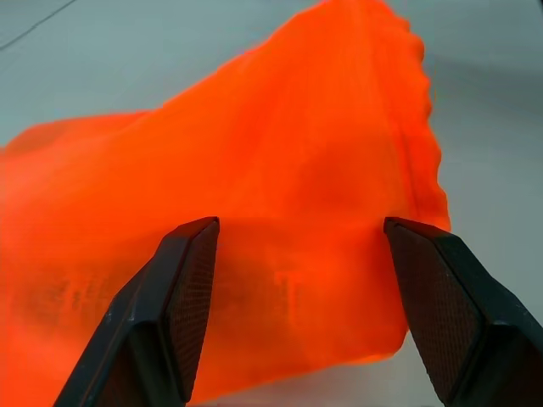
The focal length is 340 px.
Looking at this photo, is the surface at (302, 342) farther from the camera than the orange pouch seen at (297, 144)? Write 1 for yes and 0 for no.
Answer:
0
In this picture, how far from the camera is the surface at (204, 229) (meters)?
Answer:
0.087 m
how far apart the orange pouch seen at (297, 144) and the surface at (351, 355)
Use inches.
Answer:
2.7 in
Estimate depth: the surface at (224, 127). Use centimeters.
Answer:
12.5 cm
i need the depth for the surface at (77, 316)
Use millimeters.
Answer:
104 mm
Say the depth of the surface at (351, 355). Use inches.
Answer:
3.7 in
